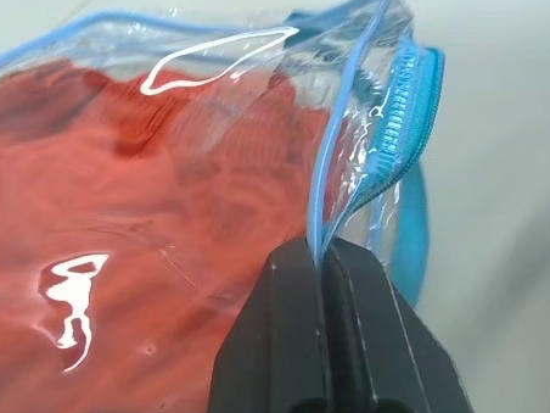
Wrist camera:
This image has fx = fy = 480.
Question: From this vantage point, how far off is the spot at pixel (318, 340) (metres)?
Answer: About 0.063 m.

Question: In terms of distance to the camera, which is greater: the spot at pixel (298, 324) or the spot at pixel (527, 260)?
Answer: That's the spot at pixel (527, 260).

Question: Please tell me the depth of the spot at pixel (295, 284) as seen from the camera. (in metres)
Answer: About 0.072 m.

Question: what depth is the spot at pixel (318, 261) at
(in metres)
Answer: Approximately 0.081 m.

